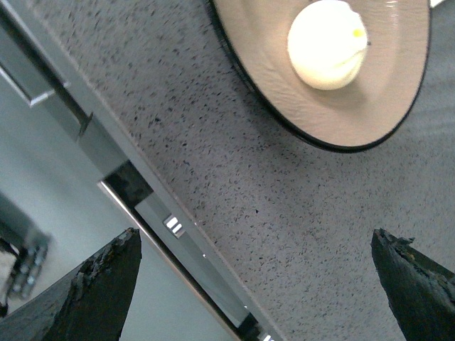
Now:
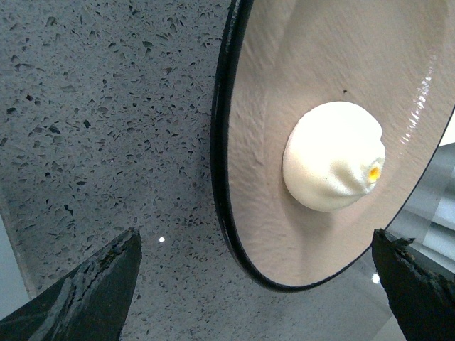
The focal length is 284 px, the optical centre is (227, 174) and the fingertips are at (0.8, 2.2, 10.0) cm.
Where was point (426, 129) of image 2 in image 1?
out of view
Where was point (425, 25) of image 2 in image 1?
out of view
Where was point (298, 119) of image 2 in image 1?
[286, 37]
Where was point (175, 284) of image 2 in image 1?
[277, 196]
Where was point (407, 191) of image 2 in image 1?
[422, 39]
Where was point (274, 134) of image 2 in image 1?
[276, 55]
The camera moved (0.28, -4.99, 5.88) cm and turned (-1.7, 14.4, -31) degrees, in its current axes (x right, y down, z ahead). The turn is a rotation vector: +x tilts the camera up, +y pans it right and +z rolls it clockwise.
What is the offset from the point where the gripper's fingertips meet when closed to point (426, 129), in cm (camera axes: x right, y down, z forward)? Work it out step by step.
Match in image 1: out of view, so can't triangulate
Depth by eye ≈ 21.3 cm
Right of the camera ≈ 15.1 cm
Down from the camera ≈ -3.4 cm
Offset = (right, down, depth) - fingertips = (15.1, -3.4, 21.3) - (0.8, 2.2, 10.0) = (14.3, -5.6, 11.3) cm
Would the fingertips close on that exact spot? no
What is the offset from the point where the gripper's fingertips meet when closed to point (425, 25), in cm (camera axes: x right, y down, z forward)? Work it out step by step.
Match in image 1: out of view, so can't triangulate
Depth by eye ≈ 17.9 cm
Right of the camera ≈ 12.6 cm
Down from the camera ≈ -9.5 cm
Offset = (right, down, depth) - fingertips = (12.6, -9.5, 17.9) - (0.8, 2.2, 10.0) = (11.8, -11.7, 7.9) cm
Would the fingertips close on that exact spot? no
